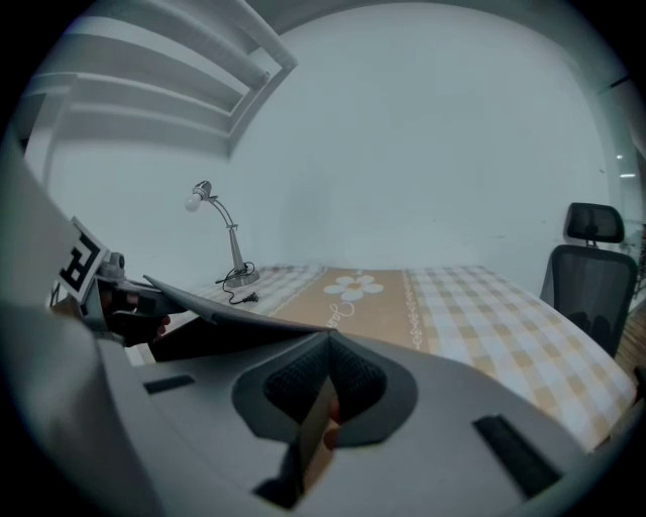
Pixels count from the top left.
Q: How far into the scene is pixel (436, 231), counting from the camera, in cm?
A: 48cm
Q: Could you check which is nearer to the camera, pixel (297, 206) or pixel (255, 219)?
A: Pixel (297, 206)
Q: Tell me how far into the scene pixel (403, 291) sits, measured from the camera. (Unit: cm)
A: 38cm
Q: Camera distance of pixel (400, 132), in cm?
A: 43cm
